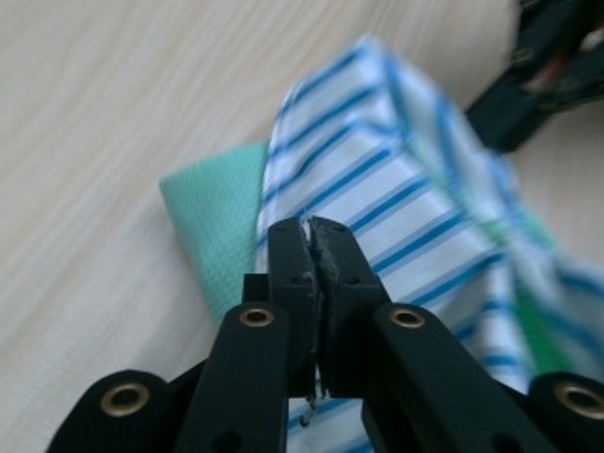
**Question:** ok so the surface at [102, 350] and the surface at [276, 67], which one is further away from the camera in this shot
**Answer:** surface at [276, 67]

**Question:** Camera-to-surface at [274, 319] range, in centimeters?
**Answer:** 7

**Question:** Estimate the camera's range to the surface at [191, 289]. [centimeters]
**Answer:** 16

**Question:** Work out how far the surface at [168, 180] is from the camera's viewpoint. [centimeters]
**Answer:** 16

